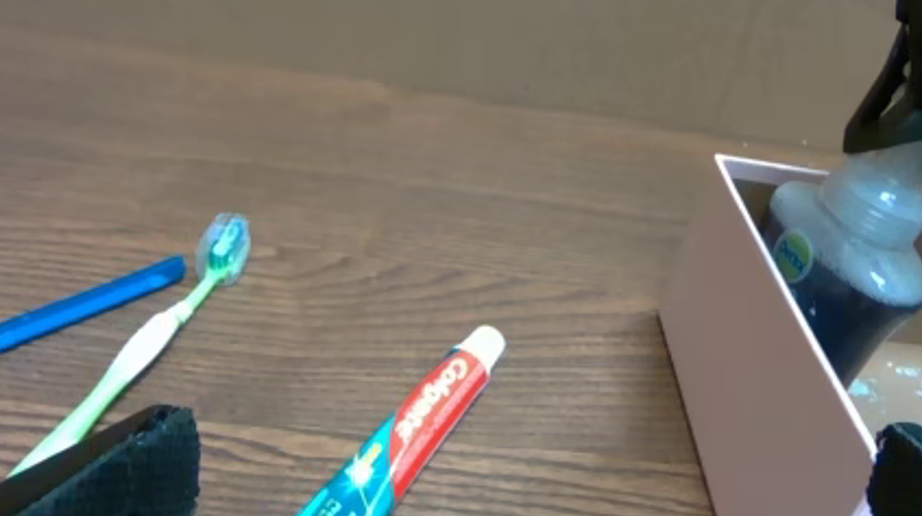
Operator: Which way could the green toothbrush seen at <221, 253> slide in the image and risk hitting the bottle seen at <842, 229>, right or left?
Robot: right
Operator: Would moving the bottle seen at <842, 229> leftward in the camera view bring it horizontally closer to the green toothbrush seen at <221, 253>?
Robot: yes
